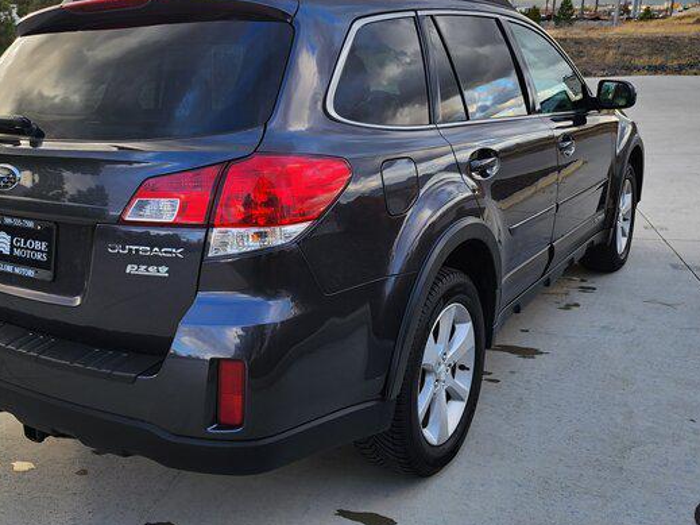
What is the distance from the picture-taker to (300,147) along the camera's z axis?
2235mm

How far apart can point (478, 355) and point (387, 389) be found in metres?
0.76

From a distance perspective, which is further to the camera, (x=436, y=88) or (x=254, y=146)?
(x=436, y=88)

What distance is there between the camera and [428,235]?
2654mm

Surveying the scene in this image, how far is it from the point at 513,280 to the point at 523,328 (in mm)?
934

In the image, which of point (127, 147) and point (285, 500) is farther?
point (285, 500)

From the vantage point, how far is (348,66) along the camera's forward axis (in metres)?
2.57

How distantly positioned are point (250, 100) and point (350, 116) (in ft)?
1.23

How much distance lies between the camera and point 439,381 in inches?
116

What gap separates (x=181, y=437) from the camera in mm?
2148

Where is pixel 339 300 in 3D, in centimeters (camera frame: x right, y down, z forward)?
(-3, 11, 231)

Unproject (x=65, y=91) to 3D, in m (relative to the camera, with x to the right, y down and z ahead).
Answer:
(-0.94, -0.57, 2.54)

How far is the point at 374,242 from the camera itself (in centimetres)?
243

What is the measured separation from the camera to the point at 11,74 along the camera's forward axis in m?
2.77

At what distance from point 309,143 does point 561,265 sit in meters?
2.54

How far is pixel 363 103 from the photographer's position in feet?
8.52

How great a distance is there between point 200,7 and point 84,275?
3.05ft

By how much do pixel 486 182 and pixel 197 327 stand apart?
1505 mm

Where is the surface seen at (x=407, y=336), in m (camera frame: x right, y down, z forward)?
(0.19, 0.24, 2.58)

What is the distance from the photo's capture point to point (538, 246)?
391 cm

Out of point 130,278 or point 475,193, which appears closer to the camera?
point 130,278
